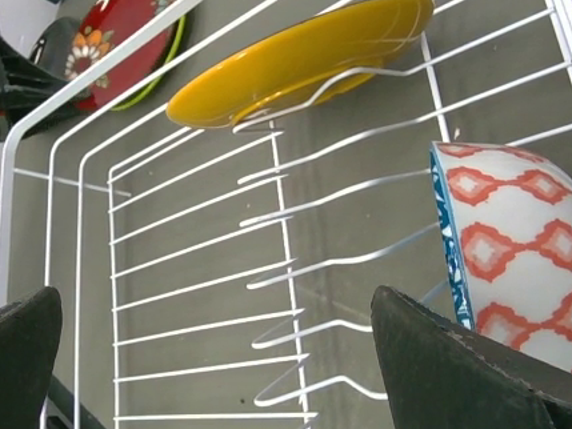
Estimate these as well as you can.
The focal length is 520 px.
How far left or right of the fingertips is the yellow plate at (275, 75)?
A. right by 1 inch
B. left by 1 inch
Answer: A
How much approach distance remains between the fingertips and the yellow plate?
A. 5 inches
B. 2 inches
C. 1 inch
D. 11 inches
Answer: A
